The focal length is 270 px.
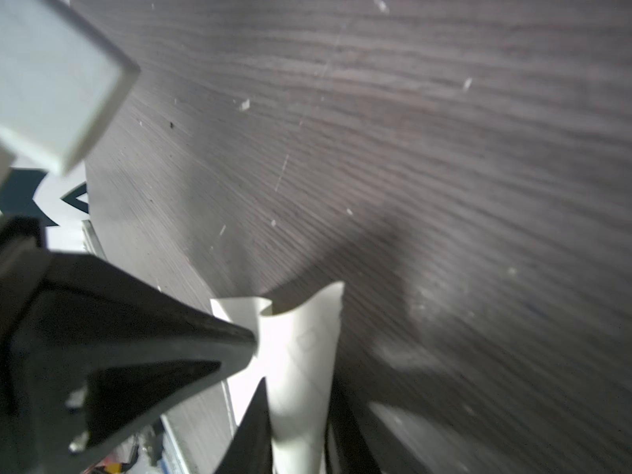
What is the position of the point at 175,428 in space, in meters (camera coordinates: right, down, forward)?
(-0.131, 0.167, 0.242)

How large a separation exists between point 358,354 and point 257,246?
58 mm

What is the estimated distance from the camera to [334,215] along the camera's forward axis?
0.084 m

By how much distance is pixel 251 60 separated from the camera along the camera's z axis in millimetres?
100

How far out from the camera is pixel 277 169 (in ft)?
0.324

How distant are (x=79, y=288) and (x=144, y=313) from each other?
0.022 metres

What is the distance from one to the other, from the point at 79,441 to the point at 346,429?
3.78 inches

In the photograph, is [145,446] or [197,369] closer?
[197,369]

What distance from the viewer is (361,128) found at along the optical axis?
0.240 feet

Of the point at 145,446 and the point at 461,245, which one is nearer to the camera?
the point at 461,245

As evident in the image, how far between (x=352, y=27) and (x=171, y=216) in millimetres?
159

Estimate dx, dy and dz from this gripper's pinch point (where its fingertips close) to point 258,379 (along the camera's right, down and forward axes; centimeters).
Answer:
(-2.5, 1.4, 3.4)

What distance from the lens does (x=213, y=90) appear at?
0.396 feet

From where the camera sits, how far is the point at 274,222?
0.344ft

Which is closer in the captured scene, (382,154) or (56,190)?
(382,154)

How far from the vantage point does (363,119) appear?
7.2 cm

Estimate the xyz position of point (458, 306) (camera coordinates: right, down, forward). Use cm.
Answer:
(3.4, 1.5, 6.4)

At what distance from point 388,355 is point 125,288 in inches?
3.79

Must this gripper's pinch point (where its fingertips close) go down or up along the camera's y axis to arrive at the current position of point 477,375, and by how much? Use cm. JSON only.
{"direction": "up", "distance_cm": 2.1}

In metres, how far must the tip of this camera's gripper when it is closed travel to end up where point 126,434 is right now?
0.075

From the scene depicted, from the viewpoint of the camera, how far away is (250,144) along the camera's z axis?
10.8 centimetres

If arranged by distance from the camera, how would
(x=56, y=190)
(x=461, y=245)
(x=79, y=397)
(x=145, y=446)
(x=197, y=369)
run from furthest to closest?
(x=56, y=190) → (x=145, y=446) → (x=197, y=369) → (x=79, y=397) → (x=461, y=245)

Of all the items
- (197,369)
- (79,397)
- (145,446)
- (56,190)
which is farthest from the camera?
(56,190)

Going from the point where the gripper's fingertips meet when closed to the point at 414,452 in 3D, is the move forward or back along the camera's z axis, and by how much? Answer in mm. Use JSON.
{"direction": "back", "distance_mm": 18}

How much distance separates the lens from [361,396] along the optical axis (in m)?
0.088

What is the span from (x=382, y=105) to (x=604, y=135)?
1.63 inches

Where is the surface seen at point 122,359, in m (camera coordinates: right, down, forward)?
(-0.065, 0.038, 0.086)
